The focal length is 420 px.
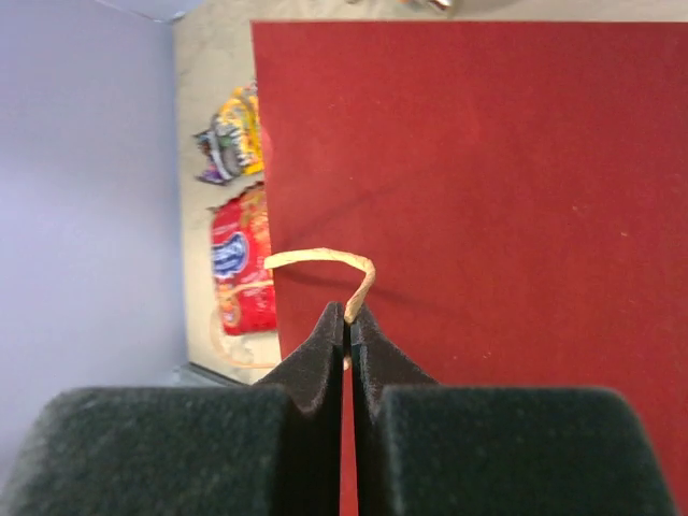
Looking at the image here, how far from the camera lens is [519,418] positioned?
0.033 m

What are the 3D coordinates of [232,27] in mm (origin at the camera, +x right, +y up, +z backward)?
(-201, 400, -708)

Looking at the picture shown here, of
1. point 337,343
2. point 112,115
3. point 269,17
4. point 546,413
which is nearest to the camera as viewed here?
point 546,413

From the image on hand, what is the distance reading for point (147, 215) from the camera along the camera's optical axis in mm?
863

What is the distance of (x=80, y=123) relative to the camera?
0.772 metres

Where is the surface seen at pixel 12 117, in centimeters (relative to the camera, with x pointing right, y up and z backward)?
(-57.1, 24.6, -70.2)

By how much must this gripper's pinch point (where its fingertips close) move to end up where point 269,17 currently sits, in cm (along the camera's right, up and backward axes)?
(-12.4, 39.1, -48.9)

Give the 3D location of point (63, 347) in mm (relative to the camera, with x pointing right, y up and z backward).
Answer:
(-526, -154, -764)

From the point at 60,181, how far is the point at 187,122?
254 millimetres

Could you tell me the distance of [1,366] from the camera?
0.700 metres

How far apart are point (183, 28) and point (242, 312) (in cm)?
59.7

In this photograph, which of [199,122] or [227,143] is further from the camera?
[199,122]

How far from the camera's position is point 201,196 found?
0.819 metres

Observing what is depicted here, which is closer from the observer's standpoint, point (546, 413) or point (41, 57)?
point (546, 413)

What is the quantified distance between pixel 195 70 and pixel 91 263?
419mm

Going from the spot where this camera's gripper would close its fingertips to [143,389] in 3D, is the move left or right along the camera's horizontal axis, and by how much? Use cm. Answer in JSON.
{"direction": "left", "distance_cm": 1.6}

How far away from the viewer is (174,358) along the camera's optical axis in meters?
0.915

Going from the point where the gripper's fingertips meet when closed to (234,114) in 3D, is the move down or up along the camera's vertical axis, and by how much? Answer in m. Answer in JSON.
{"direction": "up", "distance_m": 0.250}

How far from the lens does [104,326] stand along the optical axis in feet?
2.667

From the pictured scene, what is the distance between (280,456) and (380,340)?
70 mm

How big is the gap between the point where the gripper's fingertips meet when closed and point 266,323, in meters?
0.487

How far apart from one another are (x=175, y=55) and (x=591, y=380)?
93.7cm

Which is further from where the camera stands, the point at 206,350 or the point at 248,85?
the point at 206,350

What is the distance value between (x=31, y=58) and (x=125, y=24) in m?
0.189

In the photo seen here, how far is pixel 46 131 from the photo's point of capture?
0.736 meters

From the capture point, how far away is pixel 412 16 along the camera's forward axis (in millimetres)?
475

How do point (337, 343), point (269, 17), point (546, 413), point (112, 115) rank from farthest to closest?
1. point (112, 115)
2. point (269, 17)
3. point (337, 343)
4. point (546, 413)
